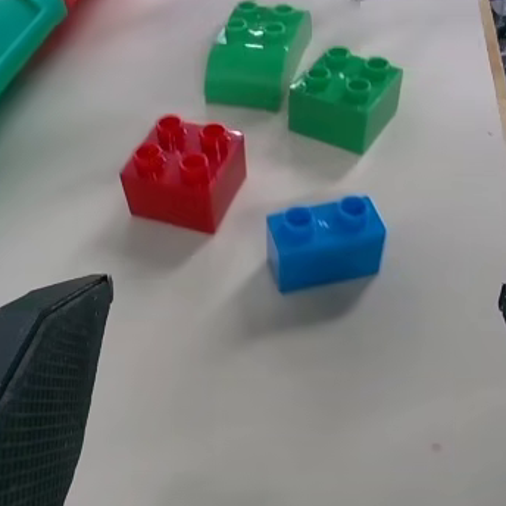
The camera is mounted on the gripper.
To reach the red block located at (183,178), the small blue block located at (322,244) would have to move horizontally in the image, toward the left.
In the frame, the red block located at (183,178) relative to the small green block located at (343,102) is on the left.
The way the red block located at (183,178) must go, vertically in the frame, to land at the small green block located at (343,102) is up.
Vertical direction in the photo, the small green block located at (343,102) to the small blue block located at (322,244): down.
